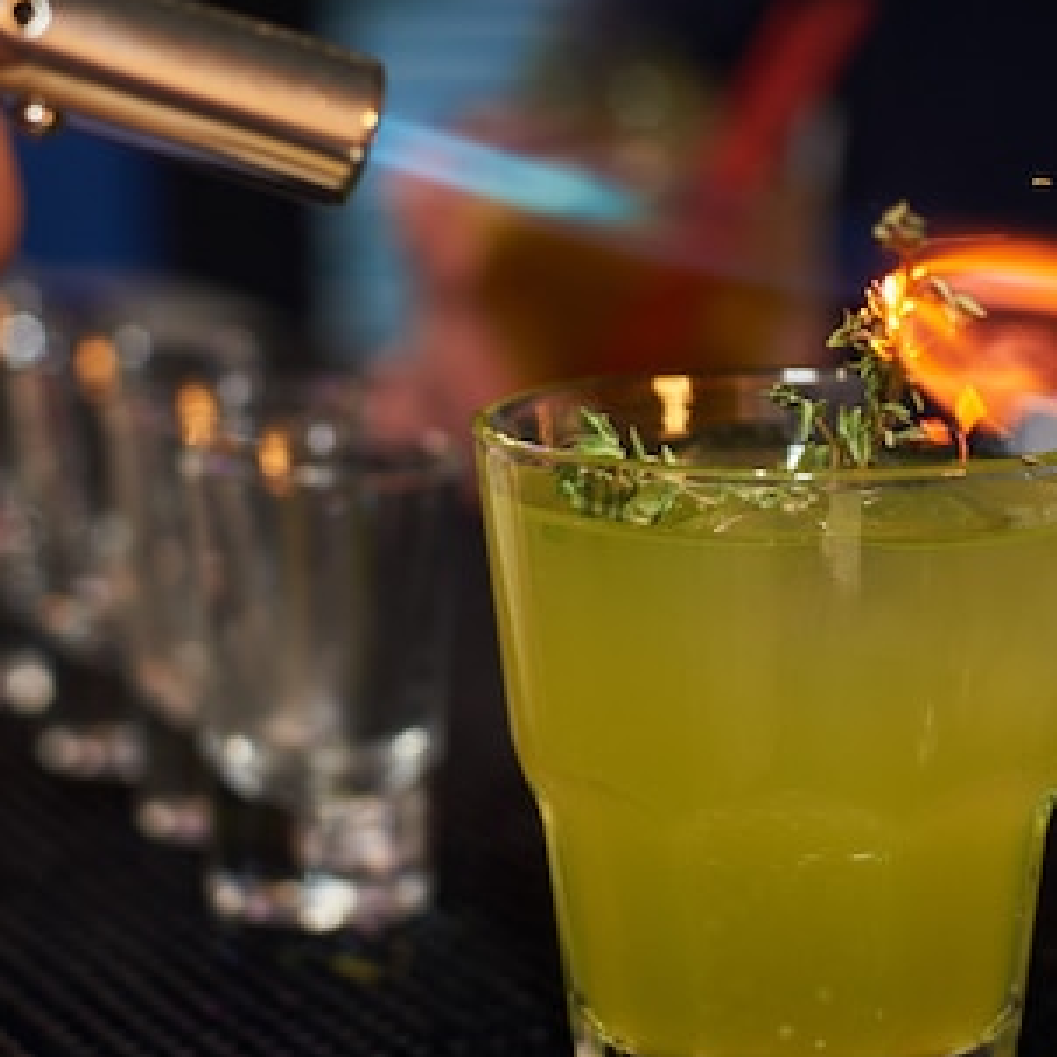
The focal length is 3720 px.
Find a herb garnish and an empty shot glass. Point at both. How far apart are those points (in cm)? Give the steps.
Herb garnish: at (817, 418), depth ~ 47.8 cm
Empty shot glass: at (323, 666), depth ~ 57.6 cm
Gap in the image plane ~ 7.8 cm
Depth gap = 57.6 - 47.8 = 9.8 cm
Distance = sqrt(gap in the image plane**2 + depth gap**2) = sqrt(7.8**2 + 9.8**2) = 12.5 cm
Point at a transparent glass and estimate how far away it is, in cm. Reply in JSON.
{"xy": [792, 747], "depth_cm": 45.8}
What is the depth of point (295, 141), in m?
0.471
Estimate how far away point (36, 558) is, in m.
0.730
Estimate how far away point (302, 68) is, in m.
0.470
